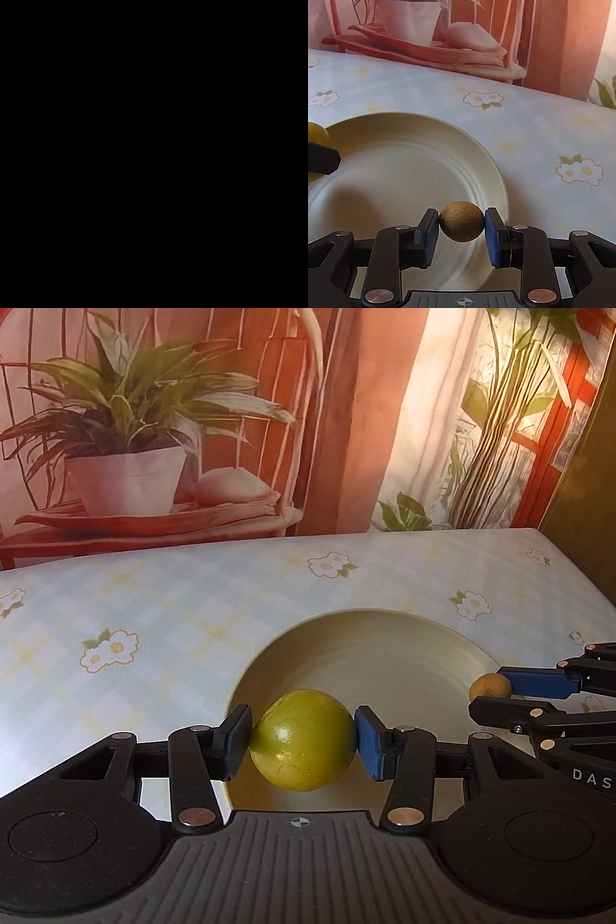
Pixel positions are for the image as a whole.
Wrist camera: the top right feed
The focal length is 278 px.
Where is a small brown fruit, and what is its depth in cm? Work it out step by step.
Pixel: (461, 220)
Edges: (461, 201), (461, 242)
Size in the image = 242 - 201 = 41 px
Actual size ≈ 2.1 cm
Distance from the camera = focal length * actual size / size in the image = 278 * 2.1 / 41 = 14.2 cm
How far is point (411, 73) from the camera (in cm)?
35.6
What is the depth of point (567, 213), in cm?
20.1
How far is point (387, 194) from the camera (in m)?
0.210
